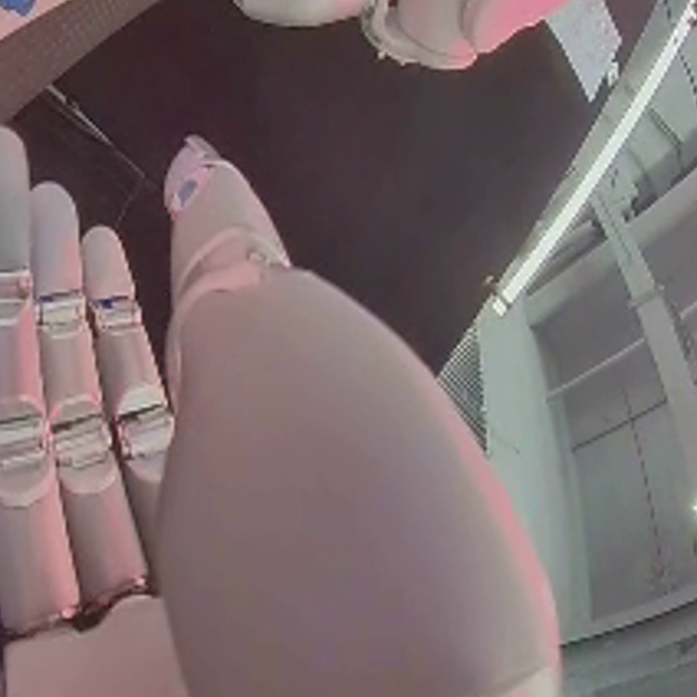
(1) Could you estimate how far the spot at pixel [389, 139] is from the camera in mm?
Solution: 1083
(2) If I'm looking through this camera, how far away is the spot at pixel [475, 258] in mm?
Solution: 1273
(3) How far from the camera would you say the spot at pixel [530, 139] is in mm?
Solution: 1177
